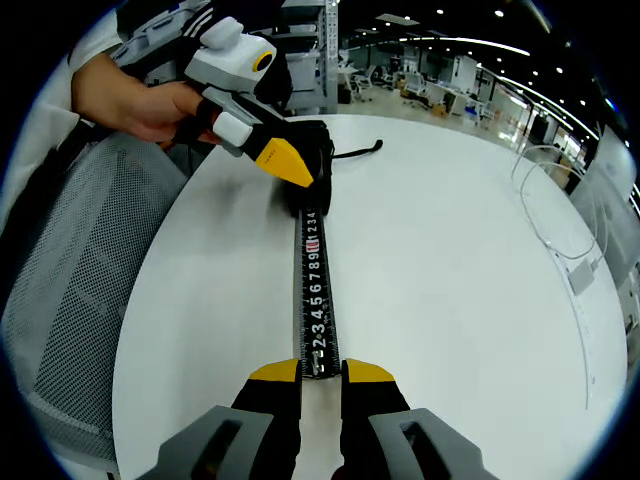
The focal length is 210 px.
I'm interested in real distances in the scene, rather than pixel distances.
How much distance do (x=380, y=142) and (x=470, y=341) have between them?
324mm

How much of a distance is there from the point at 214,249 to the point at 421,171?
0.972ft

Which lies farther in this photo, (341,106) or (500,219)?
(341,106)

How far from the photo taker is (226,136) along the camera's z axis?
0.140 metres

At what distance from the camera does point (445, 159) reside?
314 millimetres

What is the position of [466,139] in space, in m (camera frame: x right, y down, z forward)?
(0.385, -0.309, 0.411)

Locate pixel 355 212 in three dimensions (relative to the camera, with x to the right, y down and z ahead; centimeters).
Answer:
(3.4, -4.4, 22.0)

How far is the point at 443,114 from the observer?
9.470 ft

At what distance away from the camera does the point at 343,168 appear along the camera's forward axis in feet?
0.902

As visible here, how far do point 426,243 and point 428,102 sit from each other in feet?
15.424

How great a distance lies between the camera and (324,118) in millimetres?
431

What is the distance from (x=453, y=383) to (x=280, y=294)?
0.156m

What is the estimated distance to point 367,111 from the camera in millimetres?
2577

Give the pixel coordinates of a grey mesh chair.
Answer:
(70,300)

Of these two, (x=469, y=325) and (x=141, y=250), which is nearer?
(x=469, y=325)

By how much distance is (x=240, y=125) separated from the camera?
13.6 centimetres

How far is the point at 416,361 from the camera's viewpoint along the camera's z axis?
0.426ft

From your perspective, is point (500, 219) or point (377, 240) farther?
point (500, 219)
